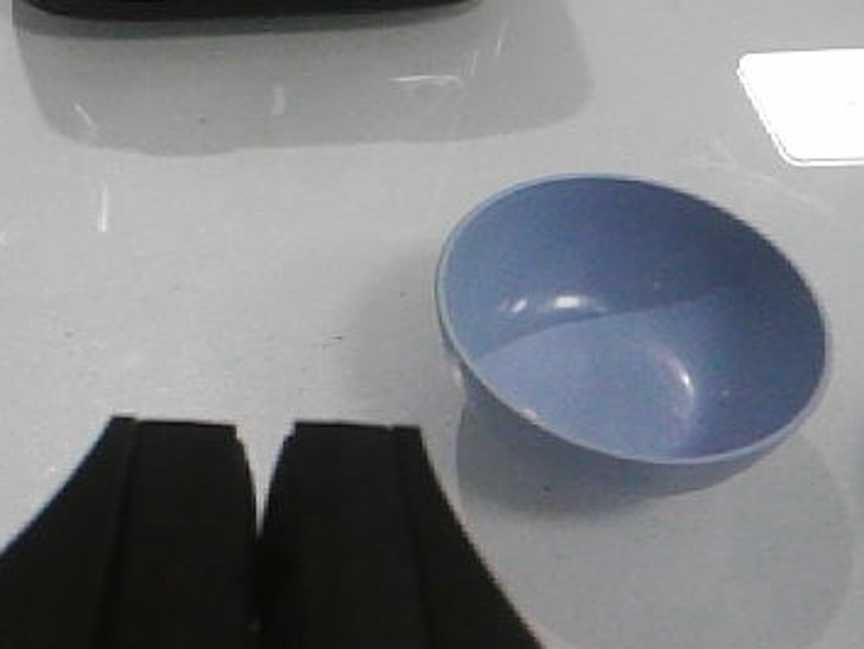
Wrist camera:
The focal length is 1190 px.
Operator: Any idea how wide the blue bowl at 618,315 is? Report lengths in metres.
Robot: About 0.132 metres
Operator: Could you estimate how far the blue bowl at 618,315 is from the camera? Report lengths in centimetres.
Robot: About 47.9 centimetres
